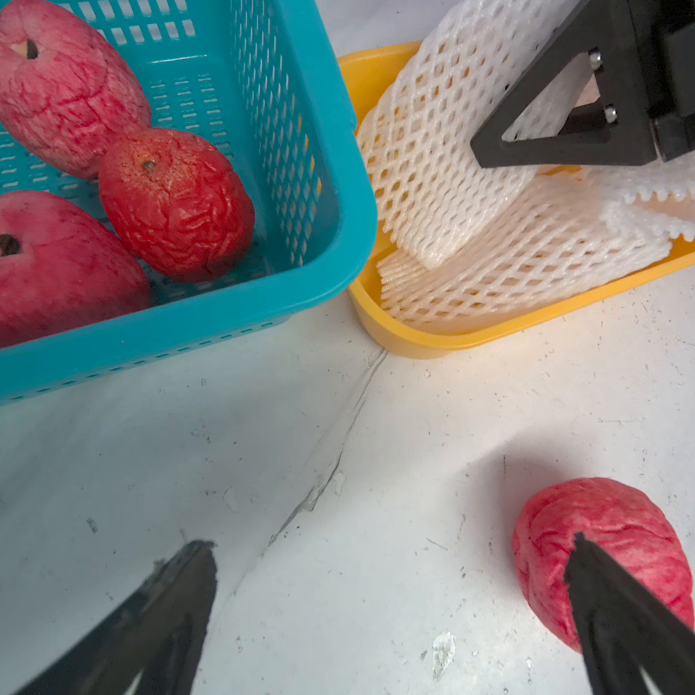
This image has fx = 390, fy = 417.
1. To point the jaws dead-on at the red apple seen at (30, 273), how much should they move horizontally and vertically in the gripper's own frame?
left by 5.6 inches; up by 1.7 inches
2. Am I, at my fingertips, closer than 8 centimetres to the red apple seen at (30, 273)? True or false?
false
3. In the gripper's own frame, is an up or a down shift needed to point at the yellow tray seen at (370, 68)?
up
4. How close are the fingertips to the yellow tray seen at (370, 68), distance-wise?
roughly 9.0 inches
